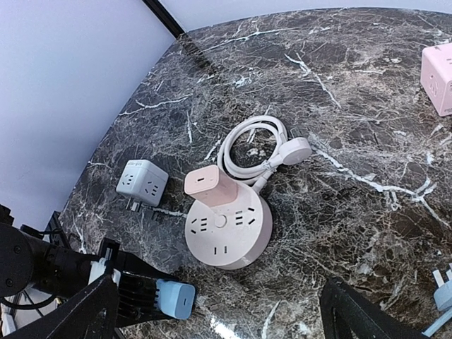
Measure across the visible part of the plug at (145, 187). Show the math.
Physical size ≈ 7.3 cm
Edge pixels: (120, 177), (162, 195)
Size in the image = √((162 - 120)² + (195 - 177)²) = 46 px
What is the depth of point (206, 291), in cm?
26.1
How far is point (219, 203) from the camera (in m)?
0.270
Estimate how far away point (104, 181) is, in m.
0.508
